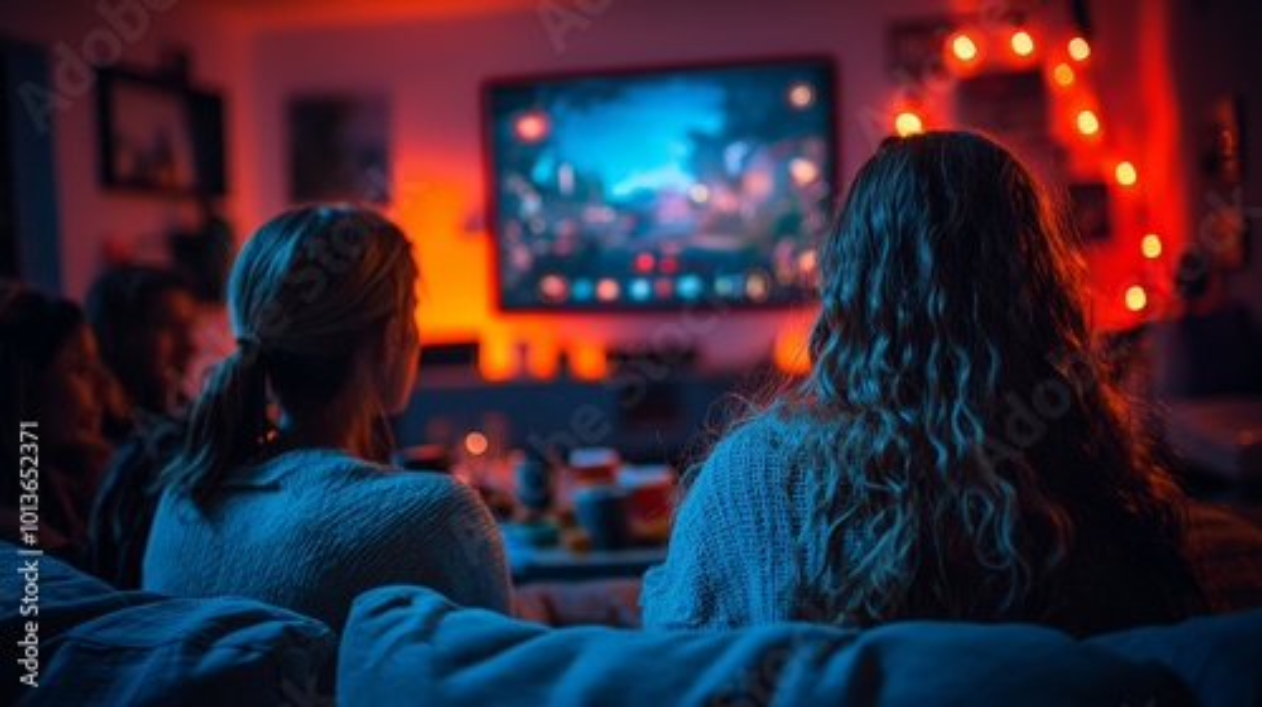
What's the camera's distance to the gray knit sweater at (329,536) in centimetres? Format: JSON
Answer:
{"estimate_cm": 232}
